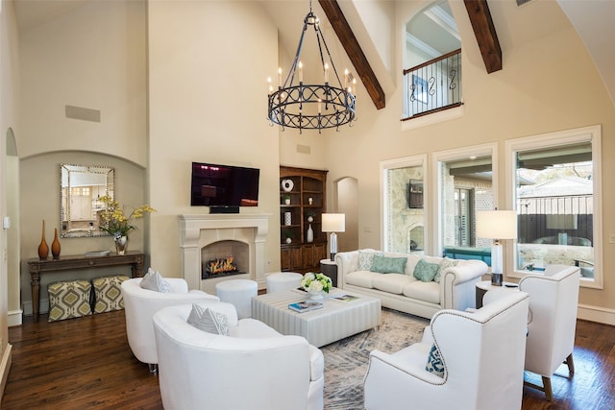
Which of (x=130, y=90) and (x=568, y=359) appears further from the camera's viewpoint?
(x=130, y=90)

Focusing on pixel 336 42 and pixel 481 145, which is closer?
pixel 481 145

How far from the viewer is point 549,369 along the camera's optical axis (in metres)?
2.62

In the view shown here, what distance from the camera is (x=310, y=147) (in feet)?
26.6

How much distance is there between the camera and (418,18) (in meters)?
7.00

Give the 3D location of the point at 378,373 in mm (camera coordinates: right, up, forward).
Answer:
(446, -1063, 2137)

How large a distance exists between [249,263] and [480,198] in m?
4.40

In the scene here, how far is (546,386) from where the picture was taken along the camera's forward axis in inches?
104

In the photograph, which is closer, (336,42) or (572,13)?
(572,13)

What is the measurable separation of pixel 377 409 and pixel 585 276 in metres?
4.22

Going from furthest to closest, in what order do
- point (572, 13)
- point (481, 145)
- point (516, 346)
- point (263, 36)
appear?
1. point (263, 36)
2. point (481, 145)
3. point (572, 13)
4. point (516, 346)

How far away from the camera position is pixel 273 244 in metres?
7.10

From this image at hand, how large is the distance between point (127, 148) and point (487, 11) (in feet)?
19.8

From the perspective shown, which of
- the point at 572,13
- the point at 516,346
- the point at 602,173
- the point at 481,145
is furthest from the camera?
the point at 481,145

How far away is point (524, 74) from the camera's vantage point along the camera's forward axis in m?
5.05

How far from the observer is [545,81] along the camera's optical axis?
485 cm

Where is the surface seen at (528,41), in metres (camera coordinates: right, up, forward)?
(3.25, 2.41, 4.99)

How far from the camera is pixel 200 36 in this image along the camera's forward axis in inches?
244

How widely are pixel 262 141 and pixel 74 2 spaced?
11.8 ft

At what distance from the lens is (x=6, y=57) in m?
3.51

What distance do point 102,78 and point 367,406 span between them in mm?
5996

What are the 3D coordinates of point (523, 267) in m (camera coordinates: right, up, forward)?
(3.33, -0.96, 5.22)

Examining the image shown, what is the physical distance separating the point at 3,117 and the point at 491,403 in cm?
460
